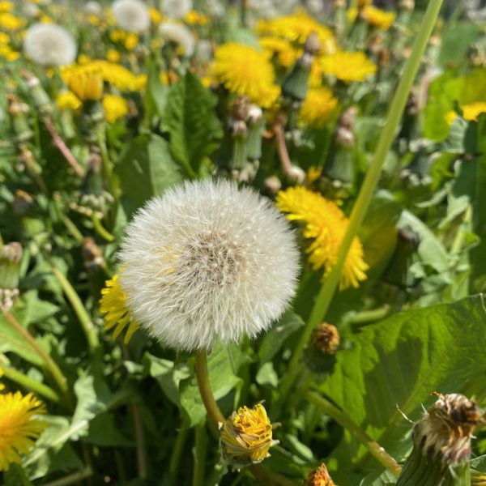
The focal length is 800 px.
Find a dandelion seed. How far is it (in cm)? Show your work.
Position in the image: (207, 265)
Edges: (121, 287), (295, 242)
Size in pixels = sqrt((295 - 121)^2 + (287 - 242)^2) = 180 px
Actual size ≈ 4.4 cm
Distance from the camera = focal length * actual size / size in pixels = 800 * 4.4 / 180 = 19.6 cm
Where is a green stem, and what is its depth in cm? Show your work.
Position in the image: (42, 355)
Edges: (6, 310), (72, 404)
Size in pixels = sqrt((72 - 6)^2 + (404 - 310)^2) = 115 px
Actual size ≈ 3.7 cm
Distance from the camera = focal length * actual size / size in pixels = 800 * 3.7 / 115 = 25.7 cm
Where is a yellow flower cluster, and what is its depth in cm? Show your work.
Position in the image: (323, 232)
Edges: (290, 188), (360, 281)
Size in pixels = sqrt((360 - 290)^2 + (281 - 188)^2) = 116 px
Actual size ≈ 3.7 cm
Distance from the camera = focal length * actual size / size in pixels = 800 * 3.7 / 116 = 25.5 cm
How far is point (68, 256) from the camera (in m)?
0.324
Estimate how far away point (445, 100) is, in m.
0.372
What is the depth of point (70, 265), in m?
0.324
